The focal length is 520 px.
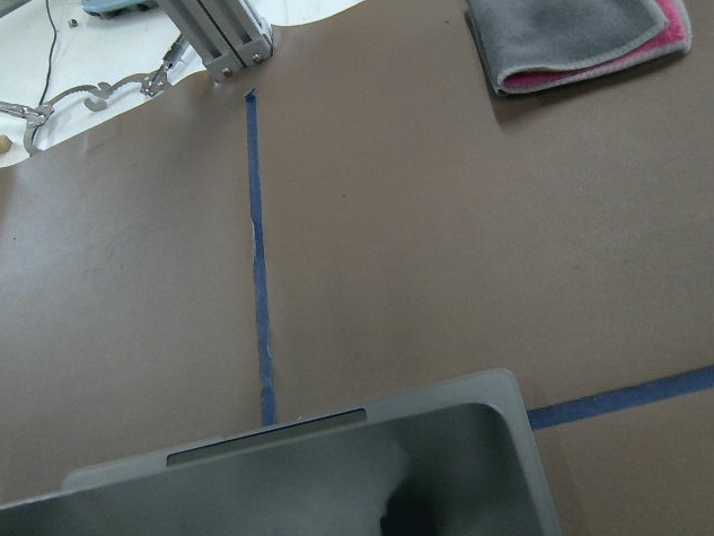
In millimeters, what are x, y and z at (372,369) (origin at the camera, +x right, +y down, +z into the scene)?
(10, 62, 316)

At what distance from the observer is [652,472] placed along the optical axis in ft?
0.787

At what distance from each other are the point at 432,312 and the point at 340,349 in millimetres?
63

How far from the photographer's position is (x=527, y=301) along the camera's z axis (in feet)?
0.983

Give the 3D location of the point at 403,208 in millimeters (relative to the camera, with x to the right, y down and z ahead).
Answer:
(32, -42, 363)

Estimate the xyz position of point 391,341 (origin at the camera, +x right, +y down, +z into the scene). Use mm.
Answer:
(21, 45, 320)

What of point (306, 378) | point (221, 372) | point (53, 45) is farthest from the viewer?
point (53, 45)

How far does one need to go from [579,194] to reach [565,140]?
0.044m

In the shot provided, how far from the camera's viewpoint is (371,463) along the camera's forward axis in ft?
0.930

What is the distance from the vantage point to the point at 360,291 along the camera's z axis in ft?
1.131

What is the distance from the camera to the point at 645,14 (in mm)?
338

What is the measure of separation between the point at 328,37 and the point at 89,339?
0.336m

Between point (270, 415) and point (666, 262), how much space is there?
246 millimetres

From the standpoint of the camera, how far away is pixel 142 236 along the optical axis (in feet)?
1.492

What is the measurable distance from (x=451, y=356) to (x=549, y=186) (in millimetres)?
124

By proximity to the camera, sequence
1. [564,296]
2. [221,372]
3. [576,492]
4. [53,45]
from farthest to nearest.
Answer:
[53,45]
[221,372]
[564,296]
[576,492]

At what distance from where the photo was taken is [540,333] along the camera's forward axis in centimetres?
28.8

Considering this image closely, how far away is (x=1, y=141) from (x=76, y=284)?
51.8 cm

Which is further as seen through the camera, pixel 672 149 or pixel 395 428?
pixel 672 149

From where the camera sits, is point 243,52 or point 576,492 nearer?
point 576,492

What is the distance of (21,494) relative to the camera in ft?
1.231

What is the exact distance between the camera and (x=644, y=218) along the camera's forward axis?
0.969 feet

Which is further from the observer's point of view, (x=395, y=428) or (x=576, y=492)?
(x=395, y=428)
